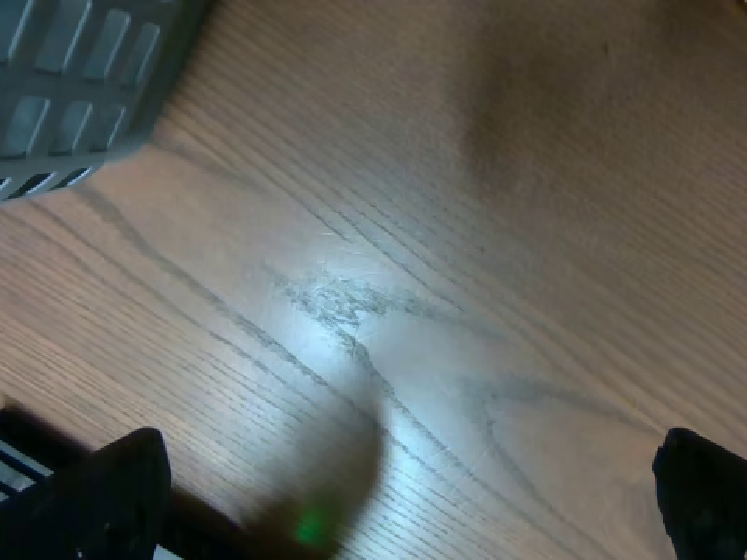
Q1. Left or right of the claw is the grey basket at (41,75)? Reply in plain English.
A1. To grasp the grey basket, the jaws have to slide left.

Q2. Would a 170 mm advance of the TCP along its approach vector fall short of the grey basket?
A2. No.

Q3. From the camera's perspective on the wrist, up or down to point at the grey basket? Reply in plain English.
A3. The gripper, to aim squarely at the grey basket, must move in the image up.

